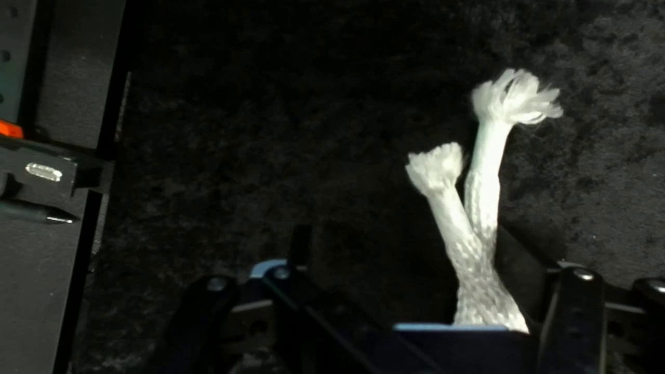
Along the optical axis, the point at (339,153) is offset behind the point at (521,300) by 3.2 centimetres.
Relative to the camera, the point at (619,57) sits at a depth of 15.5 centimetres.
Straight-line distance, the point at (429,71) to the point at (265,22): 7.5 centimetres.
The point at (429,71) appears at a camera distance of 16.3 centimetres.
